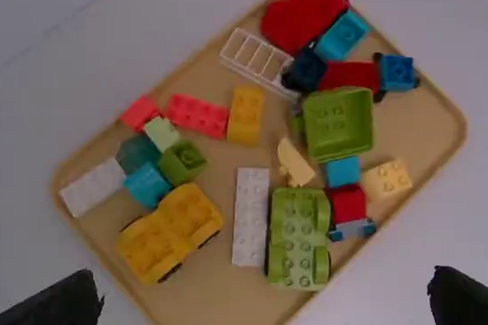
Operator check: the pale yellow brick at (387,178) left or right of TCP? Right.
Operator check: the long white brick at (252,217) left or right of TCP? Left.
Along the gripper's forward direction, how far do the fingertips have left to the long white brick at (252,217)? Approximately 21.5 centimetres.
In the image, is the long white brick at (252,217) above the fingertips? Yes.
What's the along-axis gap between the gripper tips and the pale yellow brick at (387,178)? Approximately 23.5 centimetres.
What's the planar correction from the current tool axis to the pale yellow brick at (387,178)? 12.3 centimetres right / 9.6 centimetres down.
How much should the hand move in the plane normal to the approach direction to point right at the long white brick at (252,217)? 1.2 centimetres left / 12.7 centimetres down.
